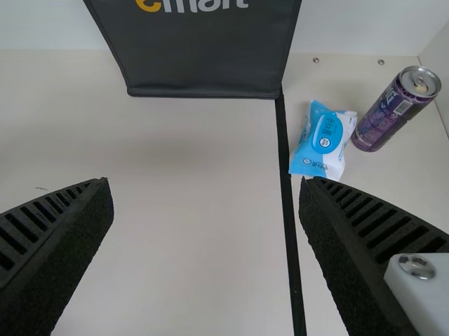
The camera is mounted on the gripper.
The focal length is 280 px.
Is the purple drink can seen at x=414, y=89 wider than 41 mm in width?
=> Yep
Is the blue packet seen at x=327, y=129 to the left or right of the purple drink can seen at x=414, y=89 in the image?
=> Left
